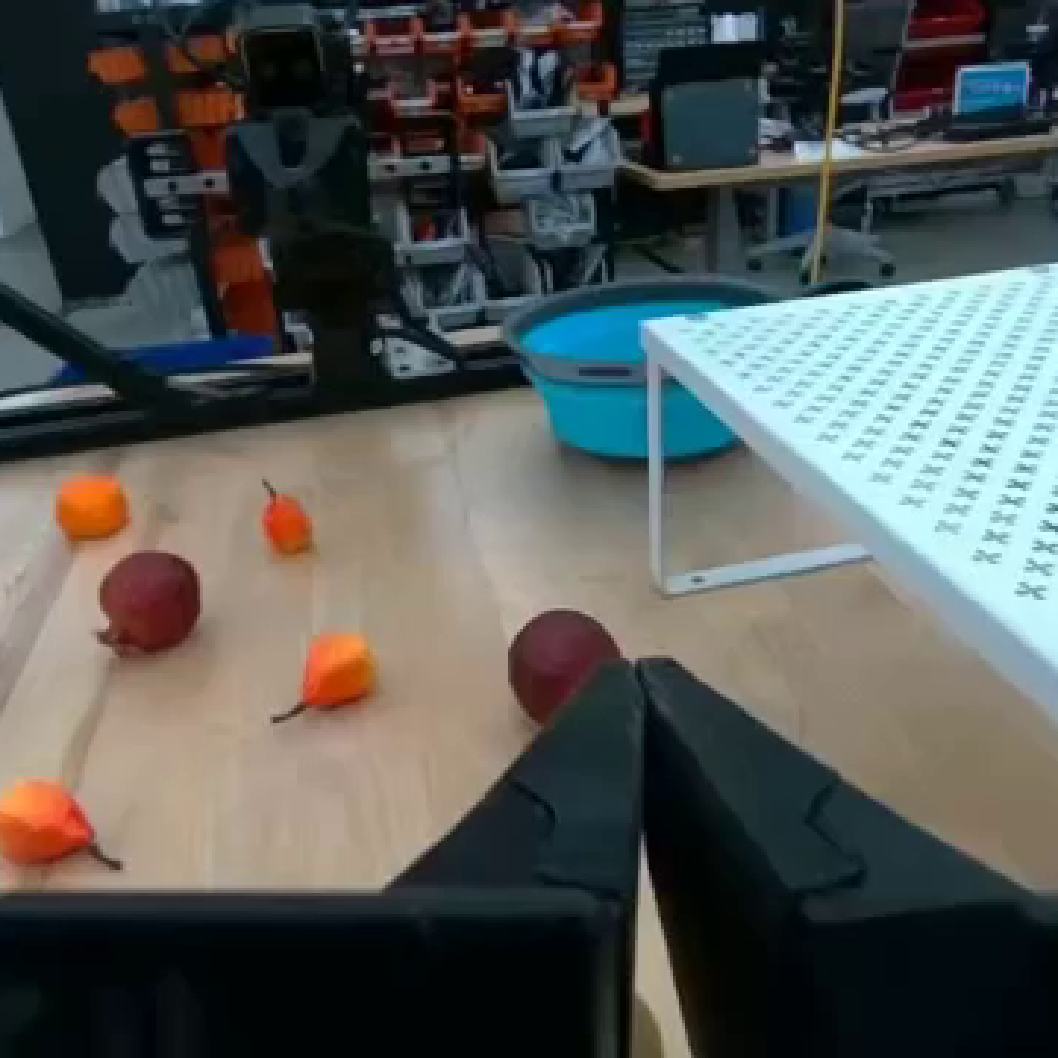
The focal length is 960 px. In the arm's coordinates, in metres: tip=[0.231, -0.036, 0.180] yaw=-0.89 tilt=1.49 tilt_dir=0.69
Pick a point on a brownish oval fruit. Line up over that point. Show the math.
Brownish oval fruit: pixel (562, 645)
Where the gripper would land: below the image
Offset right in the image ≈ -0.013 m
Offset up in the image ≈ 0.236 m
Image right, in the arm's axes = (cos(yaw), sin(yaw)) = (cos(-0.89), sin(-0.89)) = (0.629, -0.777)
Image up, in the arm's axes = (-sin(yaw), cos(yaw)) = (0.777, 0.629)
Move = offset right × image right + offset up × image up = -0.013 × (0.629, -0.777) + 0.236 × (0.777, 0.629) = (0.175, 0.159) m
Target = tip + move = (0.231, -0.036) + (0.175, 0.159) = (0.406, 0.123) m
Distance to move = √(0.175² + 0.159²) = 0.236 m
Lined up before the move (within 0.02 m)? 0.236 ≥ 0.02, so no
